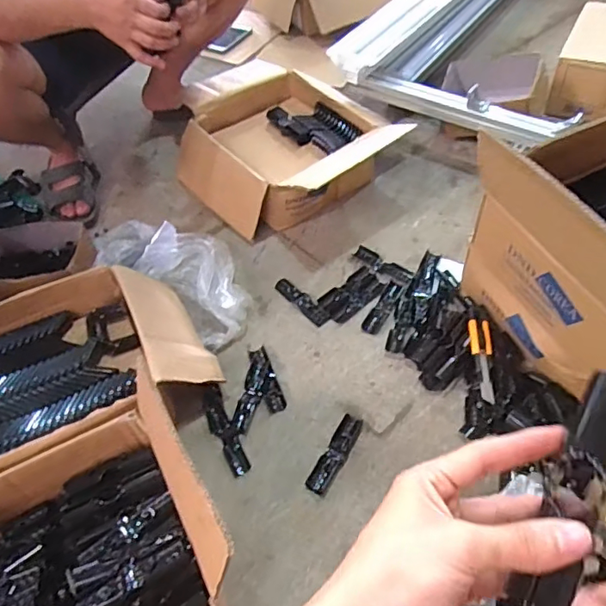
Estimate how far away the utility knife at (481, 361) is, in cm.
88.5
